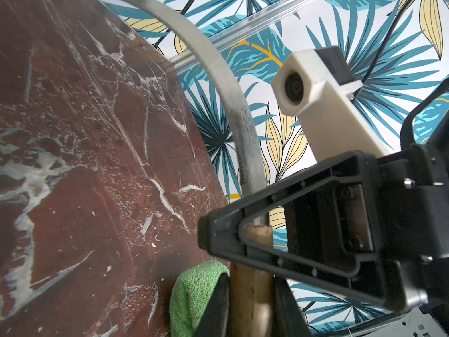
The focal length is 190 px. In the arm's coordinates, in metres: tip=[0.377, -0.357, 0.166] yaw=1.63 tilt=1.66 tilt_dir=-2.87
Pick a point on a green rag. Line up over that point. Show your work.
Green rag: pixel (196, 281)
Going straight down, the gripper lands at: (251, 280)
Gap right in the picture: about 0.062 m (as if seen from straight overhead; perspective puts the point's pixel left of the landing spot)
Gap up in the picture: about 0.105 m
Picture right, in the arm's axes = (cos(yaw), sin(yaw)) = (cos(1.63), sin(1.63)) = (-0.059, 0.998)
Picture up, in the arm's axes = (-sin(yaw), cos(yaw)) = (-0.998, -0.059)
Move = gap right * picture right + gap up * picture up = 0.062 * (-0.059, 0.998) + 0.105 * (-0.998, -0.059) = (-0.108, 0.056) m
Goal = tip + move = (0.377, -0.357) + (-0.108, 0.056) = (0.269, -0.301) m
Distance to move = sqrt((-0.108)^2 + 0.056^2) = 0.122 m
Already lined up (within 0.02 m)? 0.122 >= 0.02, so no
